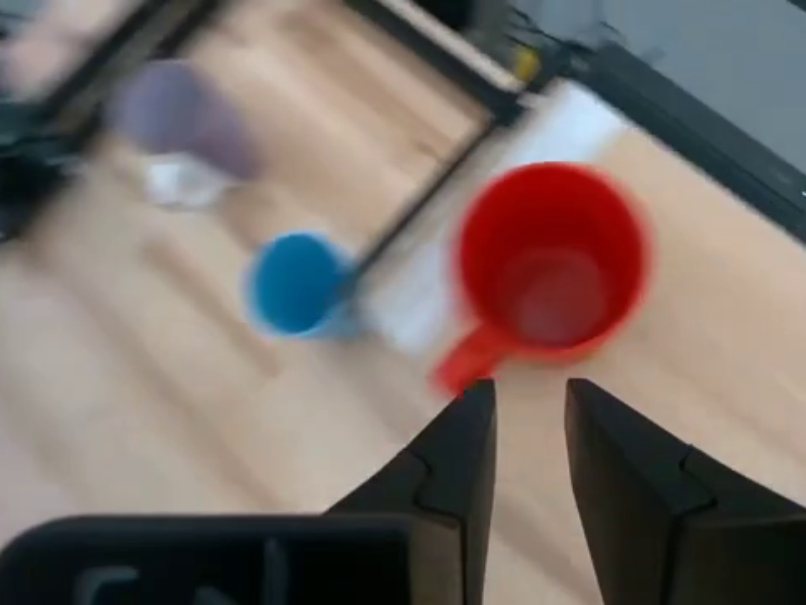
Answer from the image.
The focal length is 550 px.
Scanning the image column by column from left to right, which do you reach first, the red mug or the cup?
=> the cup
Moving a pointer leftward across the image, is the cup reached after the red mug?
=> yes
